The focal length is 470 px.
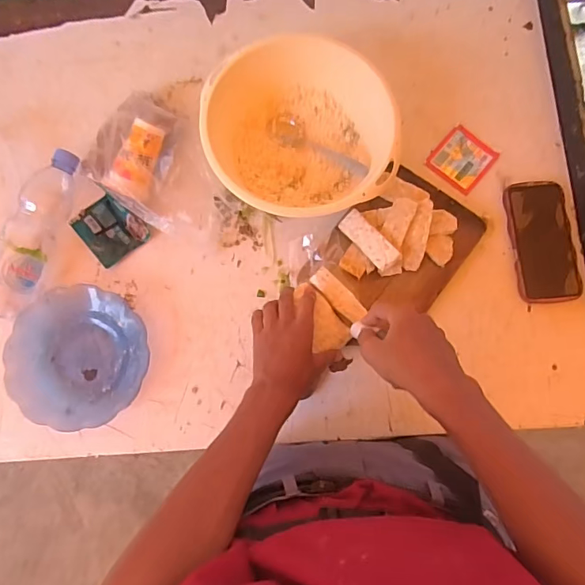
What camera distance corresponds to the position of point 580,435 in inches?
50.78

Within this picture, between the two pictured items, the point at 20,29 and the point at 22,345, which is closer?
the point at 22,345

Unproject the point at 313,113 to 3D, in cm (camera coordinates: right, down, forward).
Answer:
(3.0, -25.7, 68.0)

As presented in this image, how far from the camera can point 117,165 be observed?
0.625 meters

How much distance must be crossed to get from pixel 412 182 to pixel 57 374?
1.806 ft

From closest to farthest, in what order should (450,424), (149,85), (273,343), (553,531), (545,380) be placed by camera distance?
(553,531), (450,424), (273,343), (545,380), (149,85)

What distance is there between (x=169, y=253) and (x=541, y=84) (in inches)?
23.69

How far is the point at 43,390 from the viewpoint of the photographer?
2.069 feet

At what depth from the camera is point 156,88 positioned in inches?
28.26

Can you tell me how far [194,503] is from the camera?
365mm

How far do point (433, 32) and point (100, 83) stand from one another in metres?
0.518

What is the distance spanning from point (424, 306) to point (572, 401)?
0.742 ft

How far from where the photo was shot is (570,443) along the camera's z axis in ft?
4.187

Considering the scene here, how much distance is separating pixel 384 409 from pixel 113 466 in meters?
0.977

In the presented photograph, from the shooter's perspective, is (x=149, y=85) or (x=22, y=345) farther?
(x=149, y=85)

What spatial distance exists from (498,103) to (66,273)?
2.215ft

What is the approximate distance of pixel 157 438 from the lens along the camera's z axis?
2.045ft

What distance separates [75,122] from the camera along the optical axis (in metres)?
0.706

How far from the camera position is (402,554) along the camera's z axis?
0.315 metres

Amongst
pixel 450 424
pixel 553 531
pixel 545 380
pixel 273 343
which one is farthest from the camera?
pixel 545 380

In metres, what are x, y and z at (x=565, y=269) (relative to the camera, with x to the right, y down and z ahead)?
(0.367, -0.030, 0.636)

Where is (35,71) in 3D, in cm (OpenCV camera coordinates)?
(-39.6, -34.0, 73.0)

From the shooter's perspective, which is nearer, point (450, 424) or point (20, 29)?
point (450, 424)
